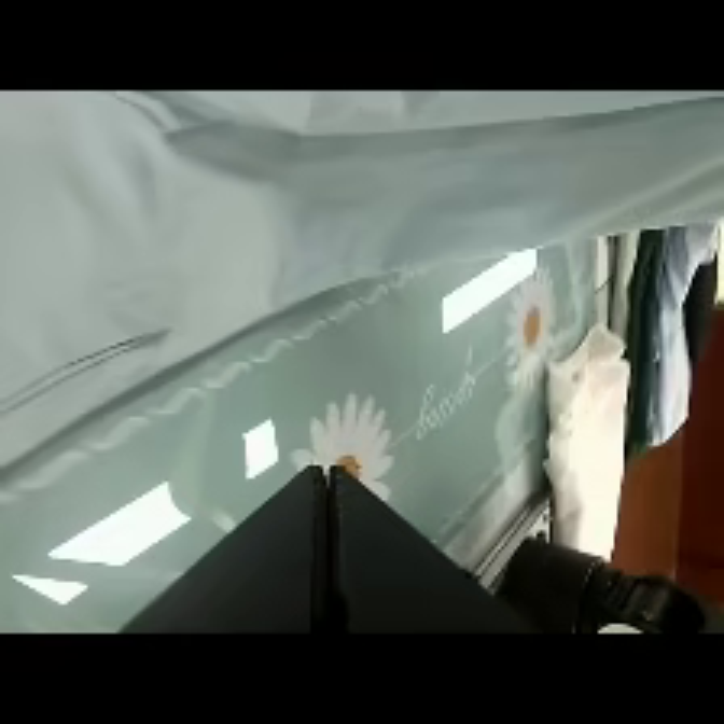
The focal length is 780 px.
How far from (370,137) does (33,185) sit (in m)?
0.21

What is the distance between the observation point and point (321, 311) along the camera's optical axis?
455 mm

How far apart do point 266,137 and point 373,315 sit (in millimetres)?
146

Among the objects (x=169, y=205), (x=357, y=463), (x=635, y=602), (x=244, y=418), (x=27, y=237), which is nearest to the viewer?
(x=27, y=237)

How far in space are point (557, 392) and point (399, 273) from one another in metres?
0.32

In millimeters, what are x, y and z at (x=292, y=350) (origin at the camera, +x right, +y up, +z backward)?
(-25, 13, -438)

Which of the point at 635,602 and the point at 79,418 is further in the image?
the point at 635,602

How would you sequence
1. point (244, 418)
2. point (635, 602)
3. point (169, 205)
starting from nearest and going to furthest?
point (169, 205) → point (244, 418) → point (635, 602)

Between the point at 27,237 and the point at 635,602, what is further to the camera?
the point at 635,602

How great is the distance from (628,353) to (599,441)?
0.18m

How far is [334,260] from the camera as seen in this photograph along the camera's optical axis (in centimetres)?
45.9

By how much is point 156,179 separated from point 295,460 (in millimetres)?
184

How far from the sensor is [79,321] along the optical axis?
320 millimetres

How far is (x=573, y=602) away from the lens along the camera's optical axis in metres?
0.66

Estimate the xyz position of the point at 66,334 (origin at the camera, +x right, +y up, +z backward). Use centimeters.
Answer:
(-11.0, 1.6, -31.5)

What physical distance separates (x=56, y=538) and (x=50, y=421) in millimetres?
50

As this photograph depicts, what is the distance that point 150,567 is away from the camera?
36.9 centimetres

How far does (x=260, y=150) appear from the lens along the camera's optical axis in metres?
0.40

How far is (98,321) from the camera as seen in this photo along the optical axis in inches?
12.89

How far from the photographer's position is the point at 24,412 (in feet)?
1.00

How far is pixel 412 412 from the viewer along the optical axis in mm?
561

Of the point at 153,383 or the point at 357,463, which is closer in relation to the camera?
the point at 153,383

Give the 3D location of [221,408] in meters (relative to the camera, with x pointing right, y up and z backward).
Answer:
(-0.059, -0.017, -0.396)
